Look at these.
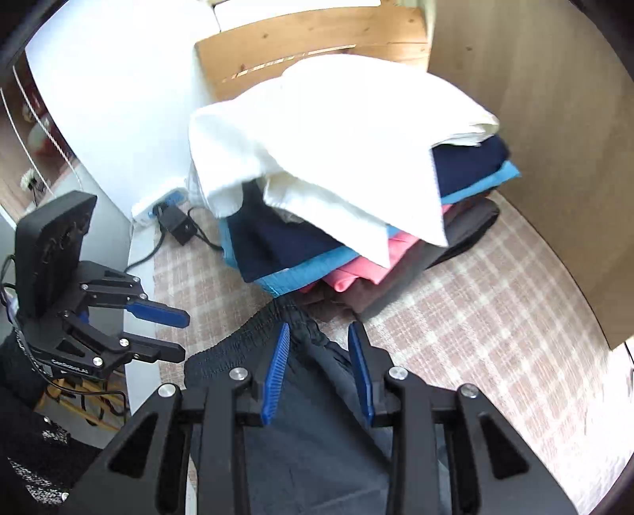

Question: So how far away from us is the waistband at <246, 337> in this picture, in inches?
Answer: 9.6 inches

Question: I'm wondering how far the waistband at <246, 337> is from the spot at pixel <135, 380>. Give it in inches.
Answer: 7.3 inches

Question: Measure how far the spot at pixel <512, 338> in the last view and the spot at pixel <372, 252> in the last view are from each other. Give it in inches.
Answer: 8.1 inches

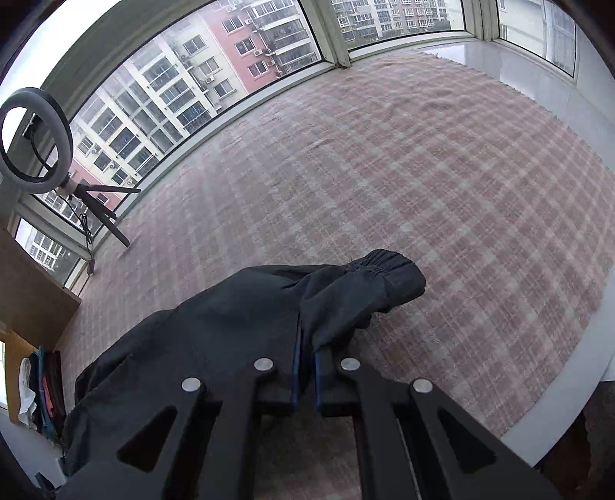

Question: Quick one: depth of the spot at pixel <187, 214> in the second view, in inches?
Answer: 14.7 inches

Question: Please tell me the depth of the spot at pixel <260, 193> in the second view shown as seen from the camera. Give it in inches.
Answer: 12.8 inches

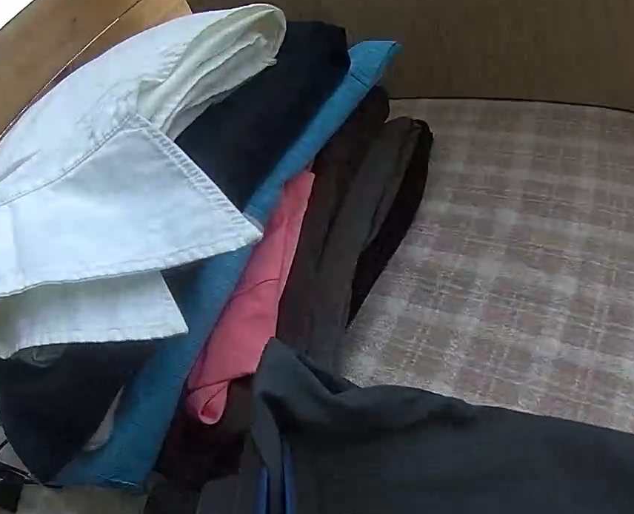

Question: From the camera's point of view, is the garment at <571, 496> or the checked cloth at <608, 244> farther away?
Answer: the checked cloth

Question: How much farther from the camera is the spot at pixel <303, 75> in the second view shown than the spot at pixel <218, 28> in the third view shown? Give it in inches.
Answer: 10.0 inches

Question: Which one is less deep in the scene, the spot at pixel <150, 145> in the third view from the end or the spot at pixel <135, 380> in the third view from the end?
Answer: the spot at pixel <135, 380> in the third view from the end

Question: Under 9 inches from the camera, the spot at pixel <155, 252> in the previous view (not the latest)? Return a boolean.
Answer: false

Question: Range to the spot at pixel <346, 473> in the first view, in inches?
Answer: 5.7 inches

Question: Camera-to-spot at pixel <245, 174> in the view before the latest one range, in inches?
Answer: 14.1 inches

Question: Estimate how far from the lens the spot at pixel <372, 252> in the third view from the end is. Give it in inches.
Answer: 5.1 inches

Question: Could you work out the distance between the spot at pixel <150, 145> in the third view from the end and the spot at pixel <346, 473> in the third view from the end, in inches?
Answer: 20.6 inches

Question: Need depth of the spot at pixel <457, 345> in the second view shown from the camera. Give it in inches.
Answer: 6.4 inches

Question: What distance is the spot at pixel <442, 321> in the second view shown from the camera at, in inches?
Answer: 7.0 inches

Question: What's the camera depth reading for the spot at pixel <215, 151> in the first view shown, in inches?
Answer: 4.4 inches

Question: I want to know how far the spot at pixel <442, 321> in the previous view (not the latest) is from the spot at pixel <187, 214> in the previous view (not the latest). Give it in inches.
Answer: 16.0 inches

